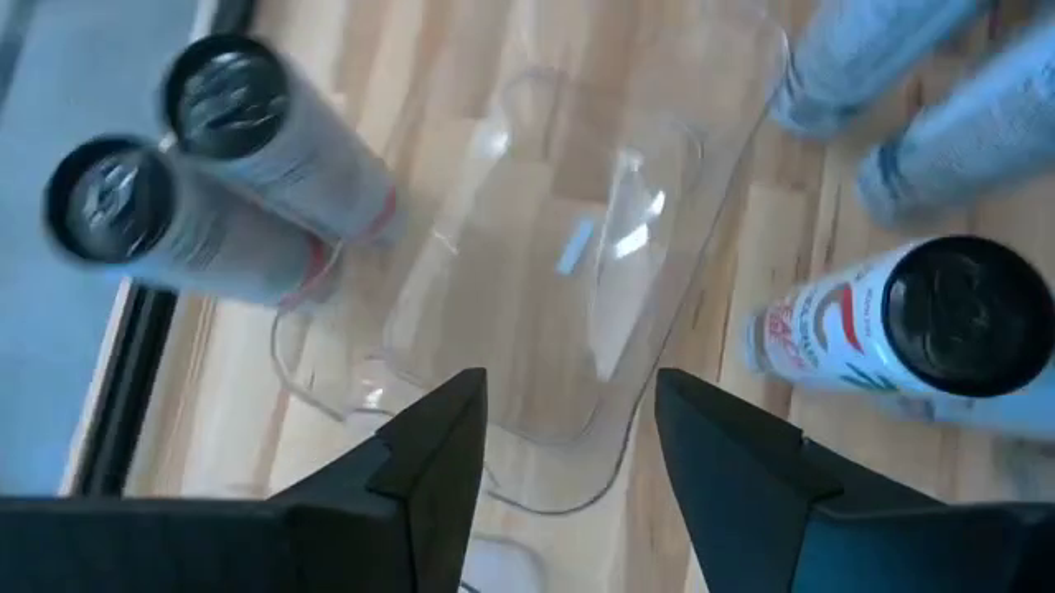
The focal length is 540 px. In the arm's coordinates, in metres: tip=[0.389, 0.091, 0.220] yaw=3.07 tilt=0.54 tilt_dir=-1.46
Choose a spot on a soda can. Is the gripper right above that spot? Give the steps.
Soda can: at (928, 322)
Where the gripper would land: (588, 397)
Gap right in the image ≈ 0.115 m
Gap up in the image ≈ 0.024 m
Image right, in the arm's axes = (cos(yaw), sin(yaw)) = (cos(3.07), sin(3.07)) = (-0.997, 0.072)
Image up, in the arm's axes = (-sin(yaw), cos(yaw)) = (-0.072, -0.997)
Move = gap right × image right + gap up × image up = 0.115 × (-0.997, 0.072) + 0.024 × (-0.072, -0.997) = (-0.116, -0.016) m
New position = tip + move = (0.389, 0.091) + (-0.116, -0.016) = (0.273, 0.075) m
Length of the move = √((-0.116)² + (-0.016)²) = 0.117 m
Lined up (within 0.02 m)? 0.117 ≥ 0.02, so no
